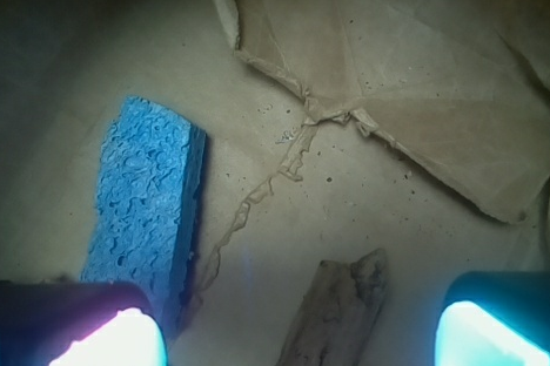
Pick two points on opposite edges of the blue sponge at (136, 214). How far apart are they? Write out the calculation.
Physical size ≈ 3.0 cm
Opposite edges: (97, 208), (196, 224)
Apparent size = √((196 - 97)² + (224 - 208)²) = 100 px
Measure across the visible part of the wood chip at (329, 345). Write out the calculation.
Physical size ≈ 2.5 cm
Opposite edges: (290, 327), (359, 360)
Apparent size = √((359 - 290)² + (360 - 327)²) = 76 px
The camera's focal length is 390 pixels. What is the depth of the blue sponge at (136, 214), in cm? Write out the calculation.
Distance = focal length · physical size / apparent size = 390 · 3.0 / 100 = 11.7 cm
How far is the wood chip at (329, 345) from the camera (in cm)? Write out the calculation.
Distance = focal length · physical size / apparent size = 390 · 2.5 / 76 = 12.8 cm
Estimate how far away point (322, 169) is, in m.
0.14
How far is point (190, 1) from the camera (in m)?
0.14
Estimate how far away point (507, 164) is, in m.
0.13
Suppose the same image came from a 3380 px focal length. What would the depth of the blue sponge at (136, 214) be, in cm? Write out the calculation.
Distance = focal length · physical size / apparent size = 3380 · 3.0 / 100 = 101.4 cm
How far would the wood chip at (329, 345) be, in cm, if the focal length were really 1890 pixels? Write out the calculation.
Distance = focal length · physical size / apparent size = 1890 · 2.5 / 76 = 62.2 cm
